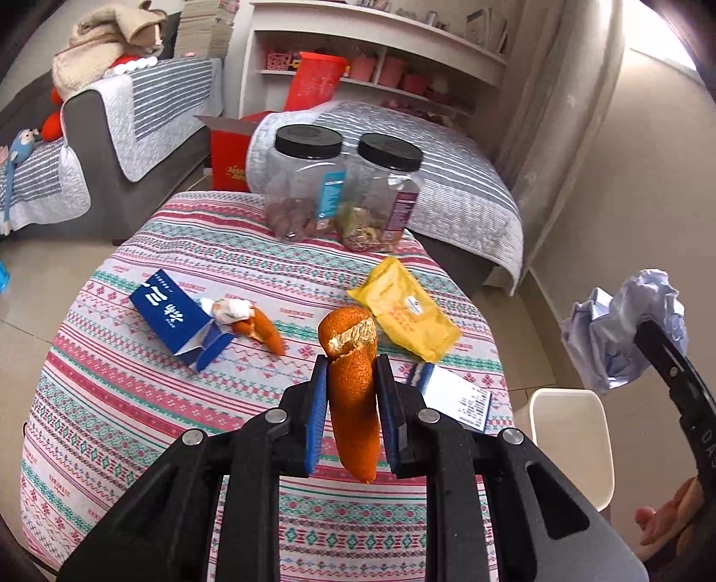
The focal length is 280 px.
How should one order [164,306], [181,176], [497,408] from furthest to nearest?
[181,176] → [497,408] → [164,306]

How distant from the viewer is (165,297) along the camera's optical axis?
247 millimetres

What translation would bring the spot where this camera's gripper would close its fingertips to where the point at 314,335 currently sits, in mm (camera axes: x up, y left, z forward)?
(-11, 43, 181)

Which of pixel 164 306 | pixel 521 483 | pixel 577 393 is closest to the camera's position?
pixel 521 483

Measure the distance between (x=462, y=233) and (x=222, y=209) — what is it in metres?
0.44

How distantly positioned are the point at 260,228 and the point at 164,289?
0.19m

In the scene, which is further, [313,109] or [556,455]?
[313,109]

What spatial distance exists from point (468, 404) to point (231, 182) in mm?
879

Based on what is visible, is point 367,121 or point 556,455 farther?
point 367,121

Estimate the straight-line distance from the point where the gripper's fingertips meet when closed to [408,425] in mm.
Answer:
59

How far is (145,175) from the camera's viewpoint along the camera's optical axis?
581 millimetres

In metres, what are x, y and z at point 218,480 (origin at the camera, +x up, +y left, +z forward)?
(-0.055, 0.040, 0.061)

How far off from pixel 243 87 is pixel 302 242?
770 mm

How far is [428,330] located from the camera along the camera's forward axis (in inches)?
12.23

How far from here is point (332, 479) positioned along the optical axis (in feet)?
0.70

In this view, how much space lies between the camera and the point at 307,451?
0.07 m

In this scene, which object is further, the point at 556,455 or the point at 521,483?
the point at 556,455

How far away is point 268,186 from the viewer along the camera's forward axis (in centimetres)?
36.4

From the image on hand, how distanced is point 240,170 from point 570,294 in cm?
110.4

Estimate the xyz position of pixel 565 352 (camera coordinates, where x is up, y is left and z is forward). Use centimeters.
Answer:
(-17.2, -65.6, 65.0)

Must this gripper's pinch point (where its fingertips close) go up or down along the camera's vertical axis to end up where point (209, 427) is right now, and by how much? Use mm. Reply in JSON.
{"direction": "down", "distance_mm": 91}

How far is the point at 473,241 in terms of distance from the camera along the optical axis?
0.49 metres

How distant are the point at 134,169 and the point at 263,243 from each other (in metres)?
0.55

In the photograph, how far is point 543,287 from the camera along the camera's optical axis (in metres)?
0.79

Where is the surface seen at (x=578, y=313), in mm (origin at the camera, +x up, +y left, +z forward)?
(-11, -139, 128)

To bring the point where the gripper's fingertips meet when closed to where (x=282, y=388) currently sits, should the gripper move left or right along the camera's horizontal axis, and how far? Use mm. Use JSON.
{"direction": "left", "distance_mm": 71}

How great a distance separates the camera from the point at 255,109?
91.0 centimetres
